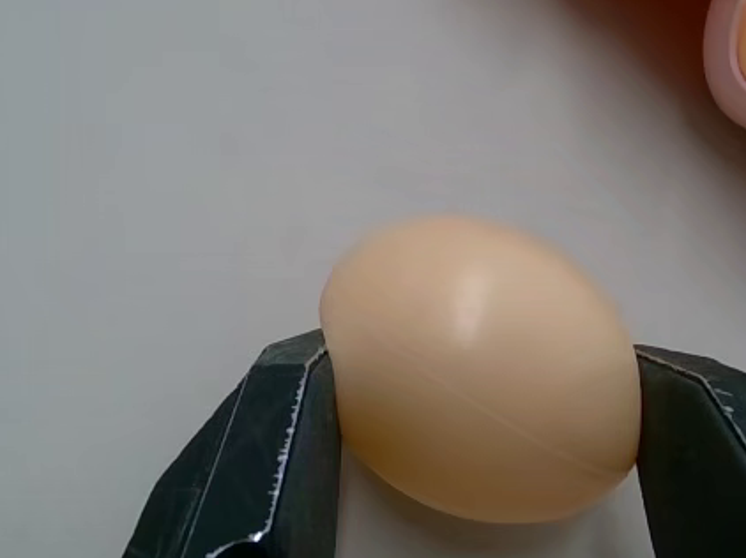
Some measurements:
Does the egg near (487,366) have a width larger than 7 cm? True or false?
False.
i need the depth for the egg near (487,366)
About 8.1 cm.
